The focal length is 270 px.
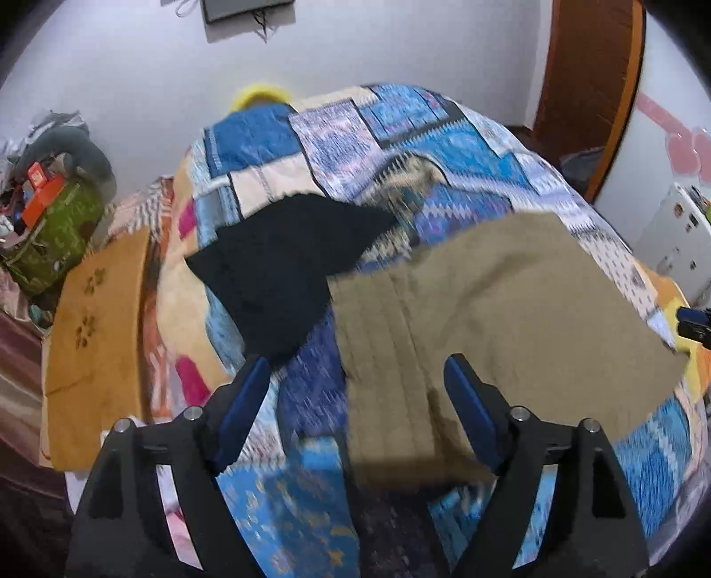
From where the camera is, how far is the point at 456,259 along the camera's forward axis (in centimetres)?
22.6

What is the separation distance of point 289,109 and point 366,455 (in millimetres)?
711

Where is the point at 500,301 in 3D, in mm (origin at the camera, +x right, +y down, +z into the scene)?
(109, 11, 187)

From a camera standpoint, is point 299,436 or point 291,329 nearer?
point 299,436

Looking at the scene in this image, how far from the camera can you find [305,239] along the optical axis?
396 mm

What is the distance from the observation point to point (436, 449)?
0.130 meters

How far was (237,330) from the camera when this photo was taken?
1.032 ft

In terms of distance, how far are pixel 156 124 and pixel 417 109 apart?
47.82 inches

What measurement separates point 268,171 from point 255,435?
0.472 metres

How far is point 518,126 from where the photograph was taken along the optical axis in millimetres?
1786

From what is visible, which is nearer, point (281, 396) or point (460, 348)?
point (460, 348)

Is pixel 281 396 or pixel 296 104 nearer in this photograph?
pixel 281 396

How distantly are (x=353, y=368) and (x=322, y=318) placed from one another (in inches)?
4.81

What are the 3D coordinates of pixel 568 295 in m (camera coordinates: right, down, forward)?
(0.186, 0.007, 0.187)

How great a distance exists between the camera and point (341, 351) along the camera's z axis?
187 millimetres

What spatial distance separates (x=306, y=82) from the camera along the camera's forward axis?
107.3 cm

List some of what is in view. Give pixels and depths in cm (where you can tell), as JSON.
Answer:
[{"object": "white cabinet", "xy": [671, 240]}, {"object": "low wooden board", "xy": [98, 329]}, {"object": "bed", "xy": [400, 147]}, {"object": "screen", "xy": [240, 9]}, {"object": "pants", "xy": [497, 320], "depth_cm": 17.5}, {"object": "dark garment", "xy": [284, 266], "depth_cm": 36.6}]

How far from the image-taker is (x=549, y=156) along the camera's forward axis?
1.563 meters
